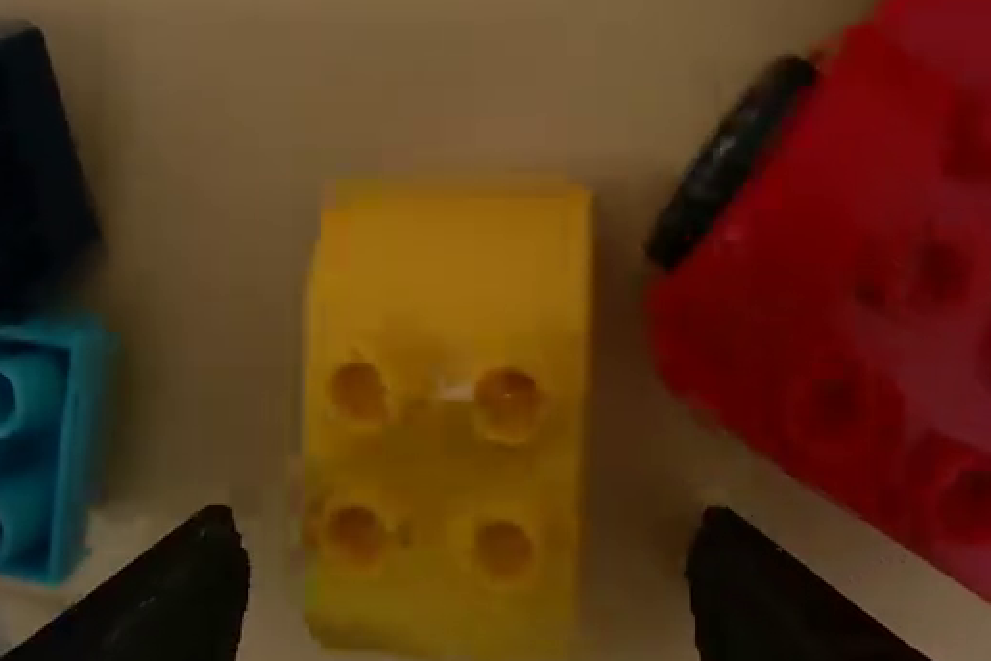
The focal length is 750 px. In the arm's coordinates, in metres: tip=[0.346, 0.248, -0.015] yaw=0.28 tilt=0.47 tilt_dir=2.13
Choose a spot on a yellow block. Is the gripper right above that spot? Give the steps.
Yellow block: at (448, 481)
Where the gripper would land: (463, 550)
Error right in the picture ≈ 0.000 m
Error up in the picture ≈ 0.012 m
Picture right, in the arm's axes = (cos(yaw), sin(yaw)) = (cos(0.28), sin(0.28)) = (0.961, 0.276)
Picture up, in the arm's axes = (-sin(yaw), cos(yaw)) = (-0.276, 0.961)
Move = error right × picture right + error up × picture up = 0.000 × (0.961, 0.276) + 0.012 × (-0.276, 0.961) = (-0.003, 0.012) m
Goal = tip + move = (0.346, 0.248) + (-0.003, 0.012) = (0.343, 0.260) m
Length of the move = √((-0.003)² + 0.012²) = 0.012 m
Lined up (within 0.02 m)? 0.012 < 0.02, so yes
